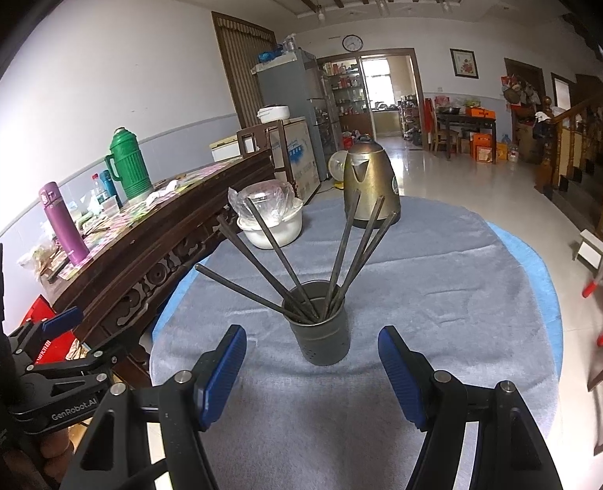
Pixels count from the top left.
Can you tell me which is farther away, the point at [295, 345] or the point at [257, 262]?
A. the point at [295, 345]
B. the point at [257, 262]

A

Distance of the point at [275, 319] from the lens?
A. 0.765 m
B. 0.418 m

B

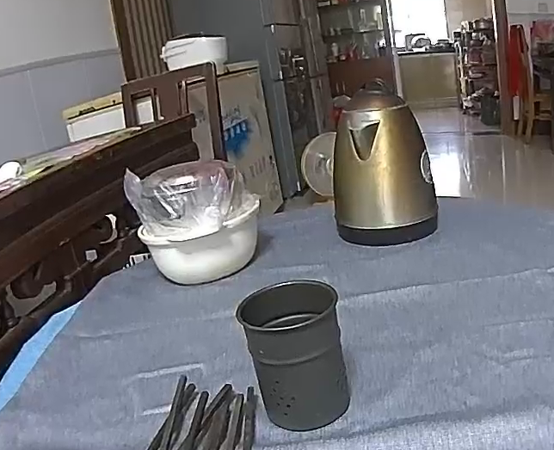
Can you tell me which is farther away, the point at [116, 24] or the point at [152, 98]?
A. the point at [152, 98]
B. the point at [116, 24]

B

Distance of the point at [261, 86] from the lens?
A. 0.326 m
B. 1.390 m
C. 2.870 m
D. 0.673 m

C

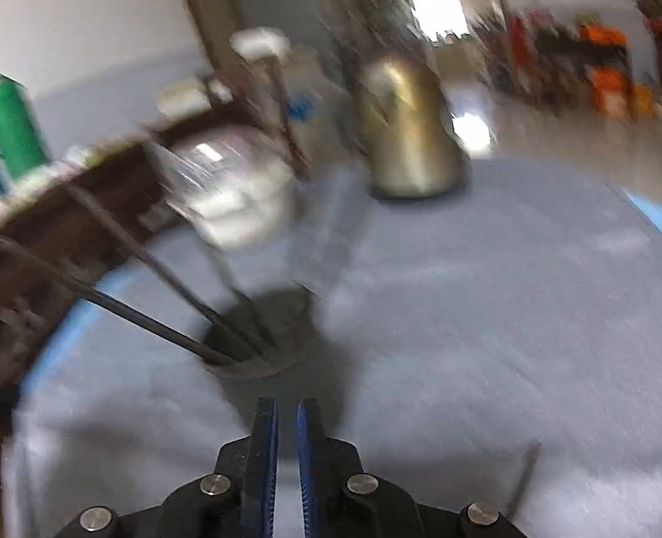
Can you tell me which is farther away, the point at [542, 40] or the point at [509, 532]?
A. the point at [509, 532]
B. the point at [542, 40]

B

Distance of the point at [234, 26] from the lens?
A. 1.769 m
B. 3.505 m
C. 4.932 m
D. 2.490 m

D

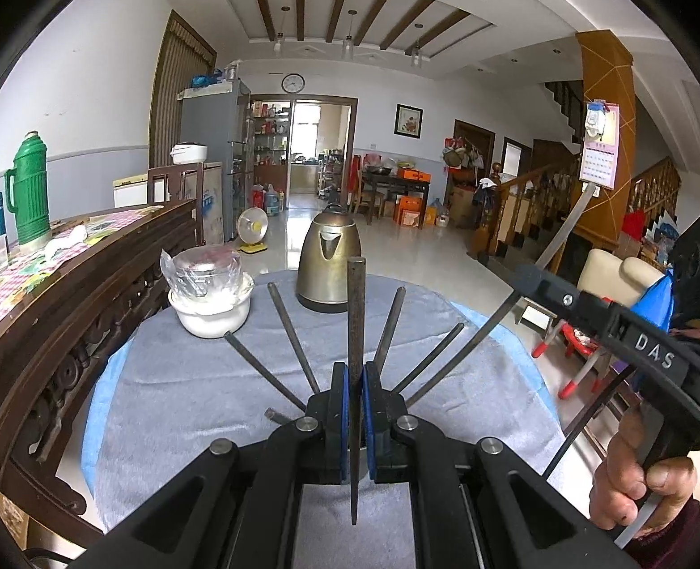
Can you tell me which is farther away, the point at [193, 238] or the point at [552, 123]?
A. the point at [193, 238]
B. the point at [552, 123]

B

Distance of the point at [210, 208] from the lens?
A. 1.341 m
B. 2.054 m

B

